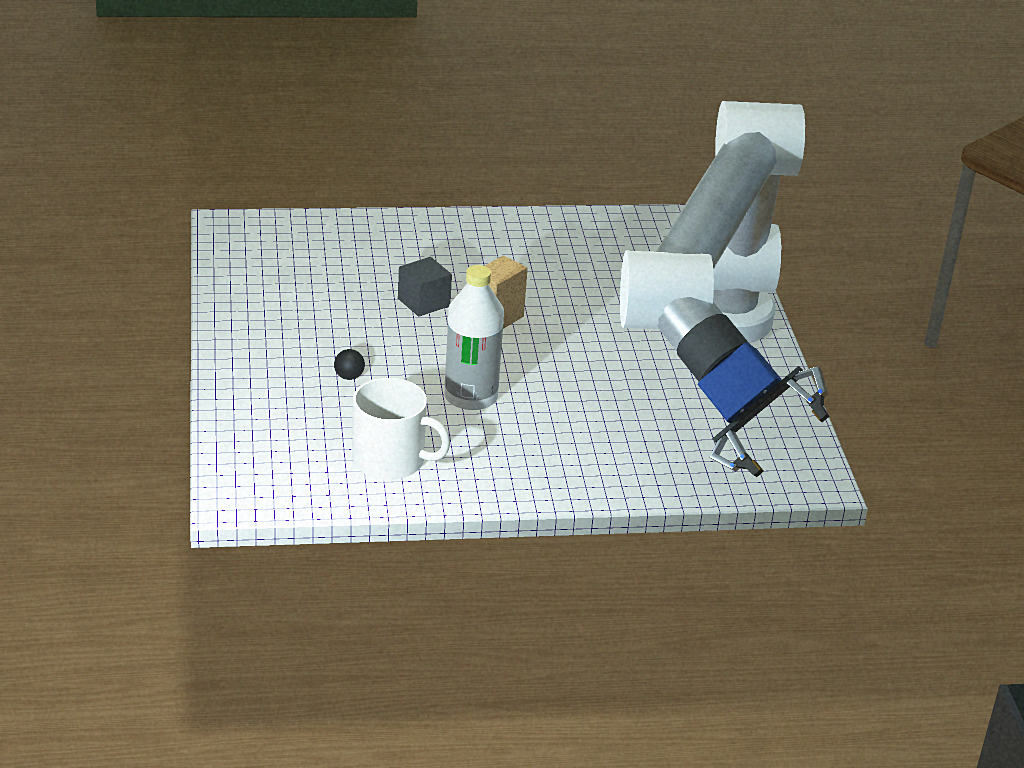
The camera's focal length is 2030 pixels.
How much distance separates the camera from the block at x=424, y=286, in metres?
approximately 2.72 meters
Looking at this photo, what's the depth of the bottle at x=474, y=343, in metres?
approximately 2.52 meters
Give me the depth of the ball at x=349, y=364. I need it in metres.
approximately 2.59 meters
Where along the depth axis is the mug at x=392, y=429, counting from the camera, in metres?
approximately 2.41 meters
